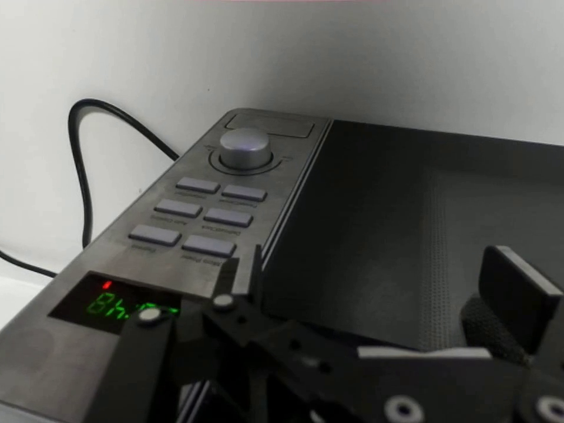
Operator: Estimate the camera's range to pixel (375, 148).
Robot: around 27 cm
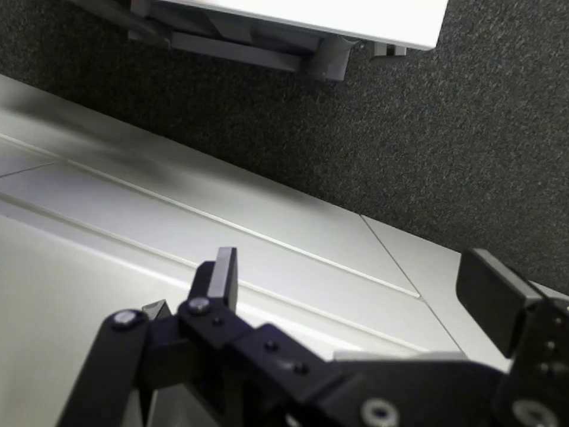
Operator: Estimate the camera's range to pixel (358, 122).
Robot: around 124 cm
